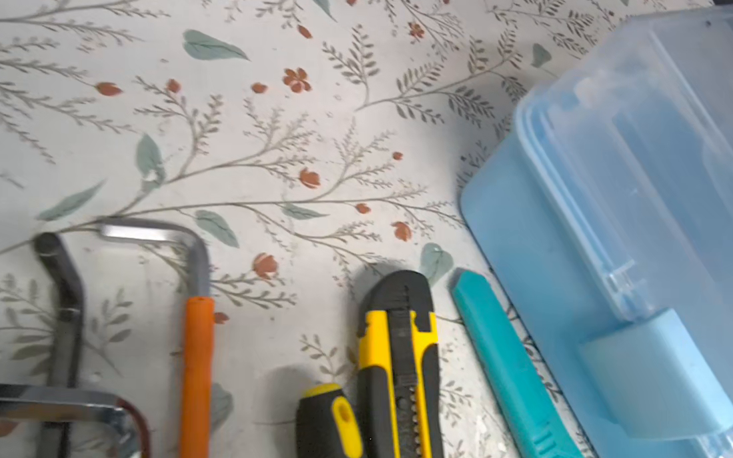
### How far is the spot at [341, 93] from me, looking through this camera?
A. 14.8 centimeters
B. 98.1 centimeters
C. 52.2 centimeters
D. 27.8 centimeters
D. 27.8 centimeters

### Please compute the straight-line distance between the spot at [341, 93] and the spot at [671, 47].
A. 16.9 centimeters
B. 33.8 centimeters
A. 16.9 centimeters

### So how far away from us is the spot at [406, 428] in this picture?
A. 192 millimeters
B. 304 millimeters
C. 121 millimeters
A. 192 millimeters

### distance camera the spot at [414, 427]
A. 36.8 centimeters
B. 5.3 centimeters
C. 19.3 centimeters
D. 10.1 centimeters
C. 19.3 centimeters

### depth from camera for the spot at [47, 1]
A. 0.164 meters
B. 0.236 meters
B. 0.236 meters

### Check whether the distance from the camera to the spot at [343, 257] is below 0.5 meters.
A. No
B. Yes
B. Yes

